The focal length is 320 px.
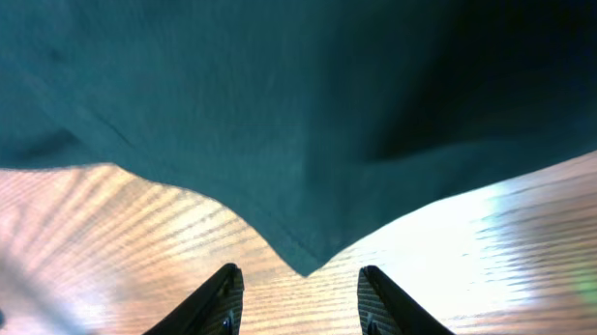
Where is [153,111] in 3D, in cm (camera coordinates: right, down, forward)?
(-7.1, -2.7, 15.2)

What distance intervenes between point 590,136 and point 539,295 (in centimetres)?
8.5

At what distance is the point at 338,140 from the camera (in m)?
0.13

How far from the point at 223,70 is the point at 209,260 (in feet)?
0.43

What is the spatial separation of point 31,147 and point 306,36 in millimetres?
193

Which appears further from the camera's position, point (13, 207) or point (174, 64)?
point (13, 207)

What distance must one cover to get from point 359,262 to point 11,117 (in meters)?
0.22

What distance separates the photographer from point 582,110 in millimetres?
101

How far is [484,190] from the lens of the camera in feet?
0.41

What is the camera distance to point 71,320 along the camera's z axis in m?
0.36

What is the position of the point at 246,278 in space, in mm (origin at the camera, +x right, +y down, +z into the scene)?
(-35, 74, 209)

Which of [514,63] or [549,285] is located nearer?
[514,63]

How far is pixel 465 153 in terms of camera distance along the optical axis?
119 millimetres

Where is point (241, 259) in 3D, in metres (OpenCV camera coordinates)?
(-0.036, 0.058, 0.198)

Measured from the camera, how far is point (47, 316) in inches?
14.77

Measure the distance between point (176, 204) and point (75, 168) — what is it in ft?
0.23

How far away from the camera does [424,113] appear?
11.6 centimetres

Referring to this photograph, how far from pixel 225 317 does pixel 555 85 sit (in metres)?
0.12

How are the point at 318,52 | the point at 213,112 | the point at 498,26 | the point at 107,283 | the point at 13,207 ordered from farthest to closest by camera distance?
the point at 107,283, the point at 13,207, the point at 213,112, the point at 318,52, the point at 498,26

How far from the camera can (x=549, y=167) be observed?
114mm

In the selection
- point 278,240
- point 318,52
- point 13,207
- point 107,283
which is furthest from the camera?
point 107,283

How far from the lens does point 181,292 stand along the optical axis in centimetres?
24.5

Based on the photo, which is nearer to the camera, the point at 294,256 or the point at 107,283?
the point at 294,256
